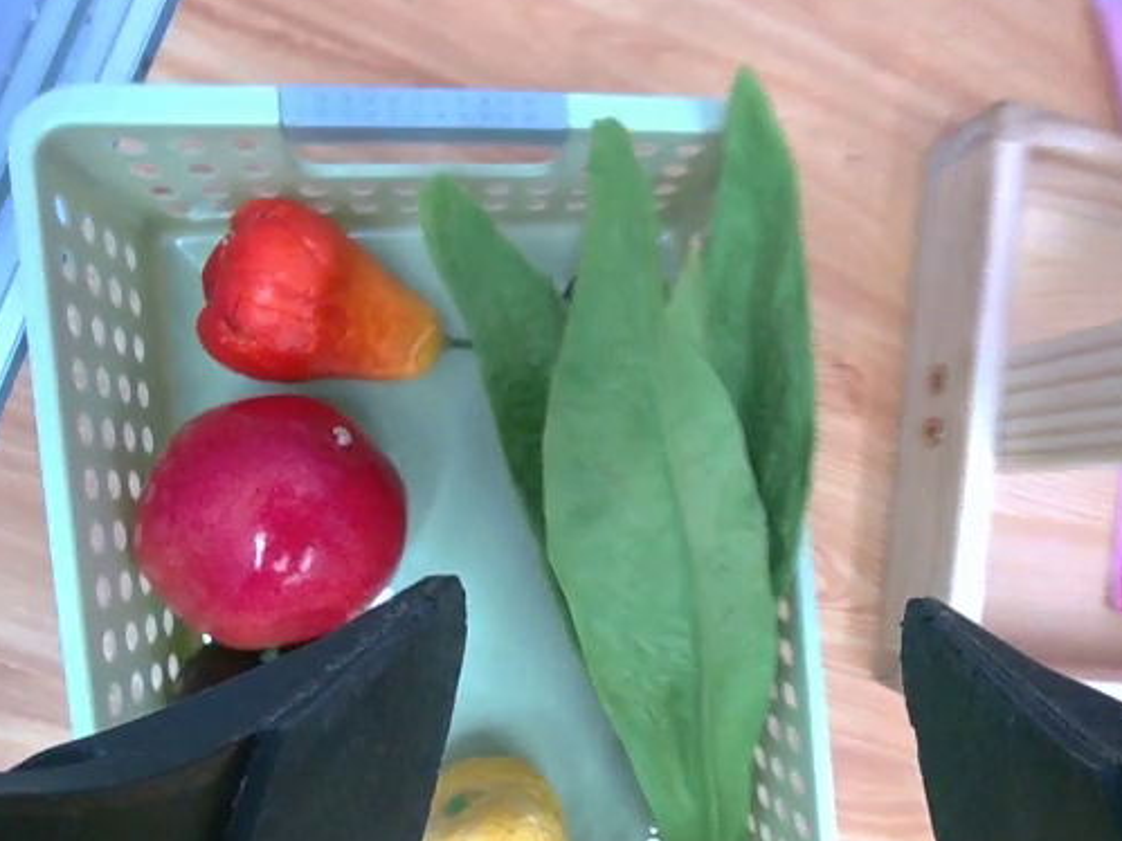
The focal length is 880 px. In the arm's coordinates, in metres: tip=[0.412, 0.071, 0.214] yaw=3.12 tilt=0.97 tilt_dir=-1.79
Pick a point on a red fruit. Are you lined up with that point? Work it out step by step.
Red fruit: at (273, 511)
Where the gripper would land if lowered straight down: (588, 584)
Offset right in the image ≈ -0.086 m
Offset up in the image ≈ 0.018 m
Image right, in the arm's axes = (cos(yaw), sin(yaw)) = (cos(3.12), sin(3.12)) = (-1.000, 0.022)
Image up, in the arm's axes = (-sin(yaw), cos(yaw)) = (-0.022, -1.000)
Move = offset right × image right + offset up × image up = -0.086 × (-1.000, 0.022) + 0.018 × (-0.022, -1.000) = (0.086, -0.020) m
Target = tip + move = (0.412, 0.071) + (0.086, -0.020) = (0.498, 0.051) m
Length of the move = √(0.086² + (-0.020)²) = 0.088 m
Lined up (within 0.02 m)? 0.088 ≥ 0.02, so no
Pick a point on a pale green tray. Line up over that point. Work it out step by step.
Pale green tray: at (127, 174)
Where the gripper would land if lowered straight down: (588, 584)
Offset right in the image ≈ -0.135 m
Offset up in the image ≈ 0.118 m
Image right, in the arm's axes = (cos(yaw), sin(yaw)) = (cos(3.12), sin(3.12)) = (-1.000, 0.022)
Image up, in the arm's axes = (-sin(yaw), cos(yaw)) = (-0.022, -1.000)
Move = offset right × image right + offset up × image up = -0.135 × (-1.000, 0.022) + 0.118 × (-0.022, -1.000) = (0.132, -0.121) m
Target = tip + move = (0.412, 0.071) + (0.132, -0.121) = (0.544, -0.050) m
Length of the move = √(0.132² + (-0.121)²) = 0.179 m
Lined up before moving (within 0.02 m)? 0.179 ≥ 0.02, so no
